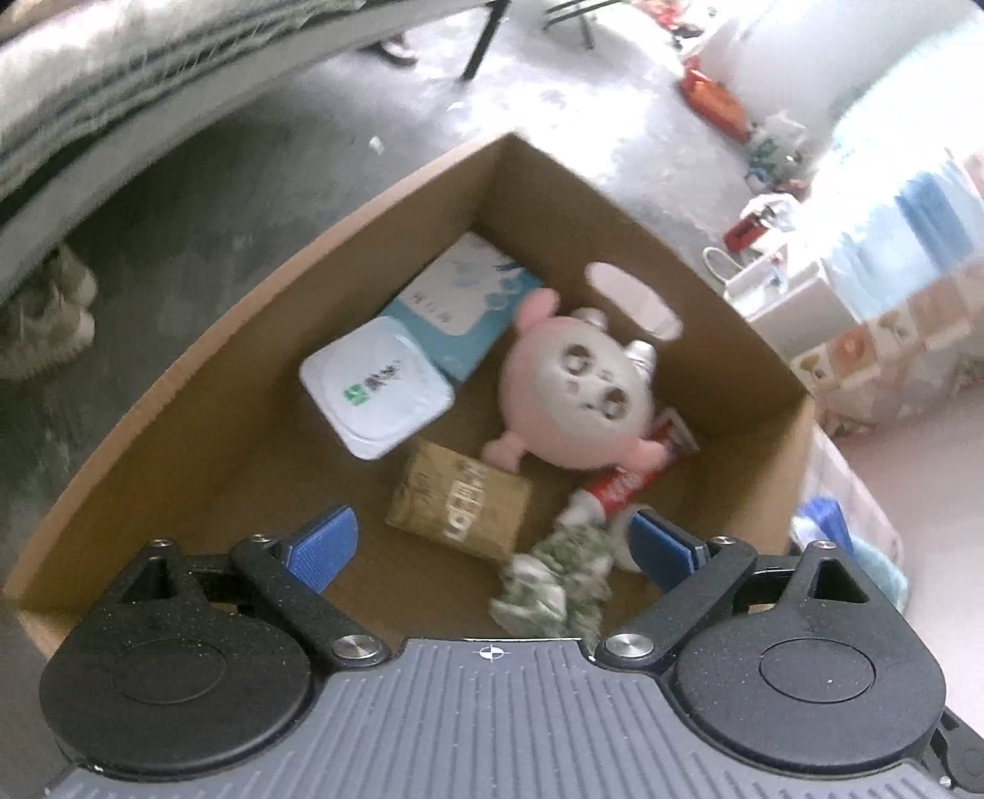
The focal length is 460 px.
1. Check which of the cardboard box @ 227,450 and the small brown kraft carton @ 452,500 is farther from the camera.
The small brown kraft carton.
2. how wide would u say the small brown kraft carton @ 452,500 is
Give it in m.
0.070m.
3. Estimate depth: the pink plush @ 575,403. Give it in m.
0.245m.
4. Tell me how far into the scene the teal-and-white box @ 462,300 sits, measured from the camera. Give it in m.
0.297m.
